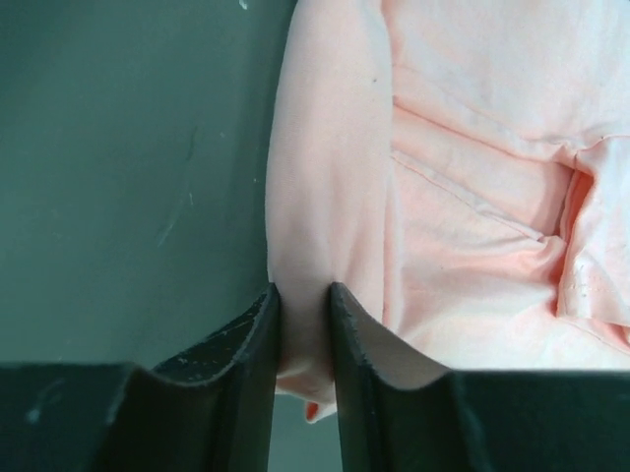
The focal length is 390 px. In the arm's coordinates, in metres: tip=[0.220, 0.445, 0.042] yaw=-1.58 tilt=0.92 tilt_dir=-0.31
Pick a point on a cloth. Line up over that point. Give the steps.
Cloth: pixel (449, 169)
Where the gripper would land: (305, 291)
Offset right in the image ≈ 0.081 m
Offset up in the image ≈ 0.055 m
Image right, in the arm's axes = (cos(yaw), sin(yaw)) = (cos(-1.58), sin(-1.58)) = (-0.009, -1.000)
Image up, in the arm's axes = (-sin(yaw), cos(yaw)) = (1.000, -0.009)
Move = offset right × image right + offset up × image up = 0.081 × (-0.009, -1.000) + 0.055 × (1.000, -0.009) = (0.054, -0.081) m
New position = tip + move = (0.220, 0.445) + (0.054, -0.081) = (0.274, 0.364) m
Distance to move = √(0.054² + (-0.081)²) = 0.097 m
Lined up already (within 0.02 m)? 0.097 ≥ 0.02, so no
